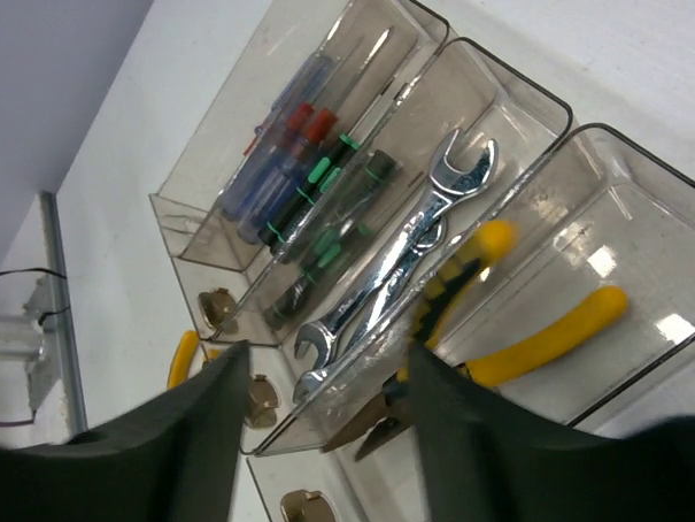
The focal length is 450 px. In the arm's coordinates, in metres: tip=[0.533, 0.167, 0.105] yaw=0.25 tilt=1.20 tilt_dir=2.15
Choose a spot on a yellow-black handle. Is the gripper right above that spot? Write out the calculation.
Yellow-black handle: pixel (607, 304)
Where the gripper would land: (468, 363)
Error right in the picture ≈ 0.067 m
Error up in the picture ≈ 0.020 m
Picture right, in the arm's axes = (cos(yaw), sin(yaw)) = (cos(0.25), sin(0.25)) = (0.969, 0.247)
Picture up, in the arm's axes = (-sin(yaw), cos(yaw)) = (-0.247, 0.969)
Move = error right × picture right + error up × picture up = 0.067 × (0.969, 0.247) + 0.020 × (-0.247, 0.969) = (0.060, 0.036) m
Goal = tip + move = (0.533, 0.167) + (0.060, 0.036) = (0.593, 0.203) m
Distance to move = √(0.060² + 0.036²) = 0.070 m
Lined up (within 0.02 m)? 0.070 ≥ 0.02, so no
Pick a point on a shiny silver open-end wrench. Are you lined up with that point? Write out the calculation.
Shiny silver open-end wrench: pixel (450, 186)
Where the gripper would land: (468, 363)
Error right in the picture ≈ 0.001 m
Error up in the picture ≈ 0.095 m
Picture right, in the arm's axes = (cos(yaw), sin(yaw)) = (cos(0.25), sin(0.25)) = (0.969, 0.247)
Picture up, in the arm's axes = (-sin(yaw), cos(yaw)) = (-0.247, 0.969)
Move = error right × picture right + error up × picture up = 0.001 × (0.969, 0.247) + 0.095 × (-0.247, 0.969) = (-0.022, 0.092) m
Goal = tip + move = (0.533, 0.167) + (-0.022, 0.092) = (0.511, 0.259) m
Distance to move = √((-0.022)² + 0.092²) = 0.095 m
Lined up (within 0.02 m)? 0.095 ≥ 0.02, so no
